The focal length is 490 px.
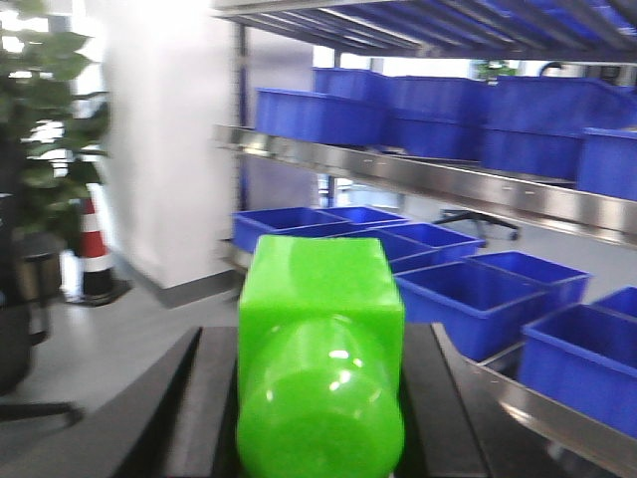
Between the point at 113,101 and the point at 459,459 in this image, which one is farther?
the point at 113,101

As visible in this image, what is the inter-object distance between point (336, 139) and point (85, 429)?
1763 mm

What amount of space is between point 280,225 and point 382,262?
238.7 cm

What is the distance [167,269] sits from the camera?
249.2 cm

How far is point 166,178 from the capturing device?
238.3cm

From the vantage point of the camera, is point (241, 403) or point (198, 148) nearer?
point (241, 403)

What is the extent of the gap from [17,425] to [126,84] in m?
1.566

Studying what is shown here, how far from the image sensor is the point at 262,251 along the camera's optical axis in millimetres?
107

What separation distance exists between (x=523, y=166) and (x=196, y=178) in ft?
5.210

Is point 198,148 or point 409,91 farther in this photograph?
point 198,148

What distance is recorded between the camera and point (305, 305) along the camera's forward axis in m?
0.089

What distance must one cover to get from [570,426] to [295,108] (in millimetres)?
1305

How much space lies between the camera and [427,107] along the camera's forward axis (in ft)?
5.854

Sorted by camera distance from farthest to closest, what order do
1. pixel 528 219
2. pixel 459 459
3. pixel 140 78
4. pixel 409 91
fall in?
pixel 140 78
pixel 409 91
pixel 528 219
pixel 459 459

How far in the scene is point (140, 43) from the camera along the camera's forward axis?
230.7 cm

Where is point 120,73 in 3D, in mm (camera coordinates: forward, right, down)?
(2484, -942, -722)

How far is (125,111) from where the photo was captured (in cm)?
250.0

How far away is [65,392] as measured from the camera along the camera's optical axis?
6.400 feet

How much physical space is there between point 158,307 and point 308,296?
2634 mm

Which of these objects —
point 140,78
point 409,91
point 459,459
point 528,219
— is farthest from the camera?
point 140,78

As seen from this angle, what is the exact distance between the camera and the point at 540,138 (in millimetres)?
1385

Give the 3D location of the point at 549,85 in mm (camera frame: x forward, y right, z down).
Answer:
(1392, 674, -370)

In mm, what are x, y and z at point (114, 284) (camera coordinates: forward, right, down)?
(2690, -1054, 365)
